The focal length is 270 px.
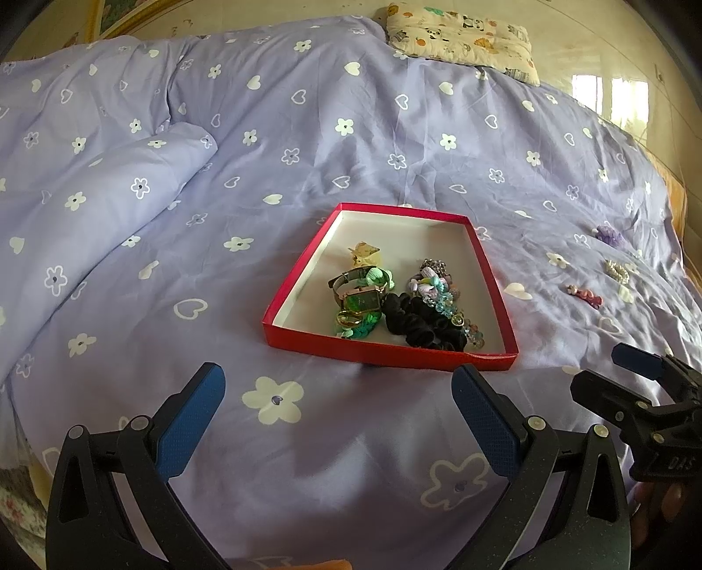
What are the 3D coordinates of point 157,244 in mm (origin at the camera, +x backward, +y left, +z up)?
(-373, 300, 74)

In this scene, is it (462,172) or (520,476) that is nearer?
(520,476)

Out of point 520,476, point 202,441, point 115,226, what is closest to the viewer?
point 520,476

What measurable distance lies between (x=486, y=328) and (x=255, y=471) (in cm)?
22.6

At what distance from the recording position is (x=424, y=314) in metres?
0.238

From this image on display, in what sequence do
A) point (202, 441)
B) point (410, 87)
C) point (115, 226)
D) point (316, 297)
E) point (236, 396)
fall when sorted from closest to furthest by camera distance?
1. point (202, 441)
2. point (236, 396)
3. point (316, 297)
4. point (115, 226)
5. point (410, 87)

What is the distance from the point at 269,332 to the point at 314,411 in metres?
0.076

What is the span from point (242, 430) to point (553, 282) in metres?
0.390

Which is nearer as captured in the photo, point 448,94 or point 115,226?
point 115,226

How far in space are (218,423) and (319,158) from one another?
0.542m

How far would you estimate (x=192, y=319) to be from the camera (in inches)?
9.51

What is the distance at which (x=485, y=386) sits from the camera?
0.283 feet

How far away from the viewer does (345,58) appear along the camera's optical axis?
17.88 inches

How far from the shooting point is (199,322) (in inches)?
9.40

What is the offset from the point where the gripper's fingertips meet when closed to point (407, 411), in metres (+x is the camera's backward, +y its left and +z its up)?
(-0.020, -0.042, -0.041)

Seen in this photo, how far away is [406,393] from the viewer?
0.168 metres

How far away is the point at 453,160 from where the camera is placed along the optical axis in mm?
533

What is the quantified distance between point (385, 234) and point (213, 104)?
58.9cm

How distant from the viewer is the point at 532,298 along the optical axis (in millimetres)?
257

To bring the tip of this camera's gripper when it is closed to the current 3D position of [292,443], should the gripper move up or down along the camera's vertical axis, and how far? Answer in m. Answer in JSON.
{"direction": "down", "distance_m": 0.061}

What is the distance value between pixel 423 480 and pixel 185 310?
26.0 cm

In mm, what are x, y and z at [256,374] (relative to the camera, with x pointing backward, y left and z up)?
(-195, 63, -66)

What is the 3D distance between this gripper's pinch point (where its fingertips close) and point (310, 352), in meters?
0.089

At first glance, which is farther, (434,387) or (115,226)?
(115,226)

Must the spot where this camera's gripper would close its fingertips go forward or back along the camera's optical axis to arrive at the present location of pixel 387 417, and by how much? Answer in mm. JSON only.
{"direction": "forward", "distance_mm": 19}

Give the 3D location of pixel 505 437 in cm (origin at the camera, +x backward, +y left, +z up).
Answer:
(-6.2, -5.1, -4.6)

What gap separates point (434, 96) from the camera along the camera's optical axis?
493mm
